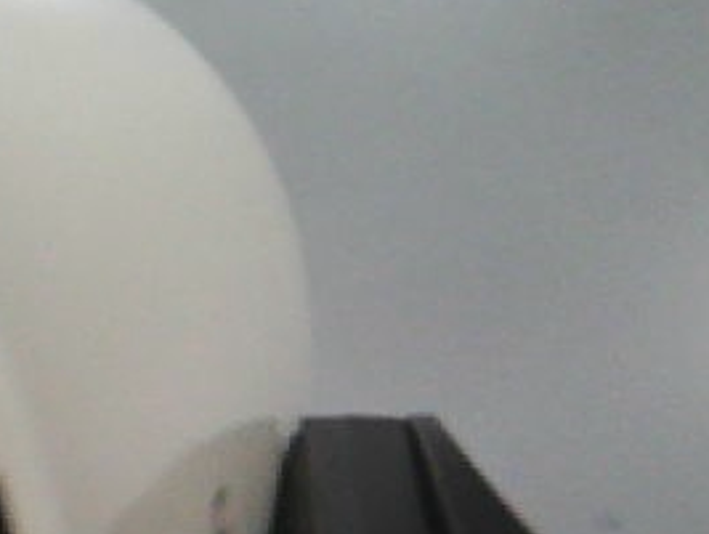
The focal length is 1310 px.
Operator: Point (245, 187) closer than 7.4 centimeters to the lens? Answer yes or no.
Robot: no
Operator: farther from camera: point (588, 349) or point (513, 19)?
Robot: point (513, 19)
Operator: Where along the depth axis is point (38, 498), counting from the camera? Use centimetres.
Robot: roughly 7 centimeters
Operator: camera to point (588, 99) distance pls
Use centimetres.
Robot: roughly 149 centimeters
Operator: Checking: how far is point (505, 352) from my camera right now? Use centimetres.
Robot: roughly 131 centimeters
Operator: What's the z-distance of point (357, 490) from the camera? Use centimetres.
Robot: roughly 10 centimeters
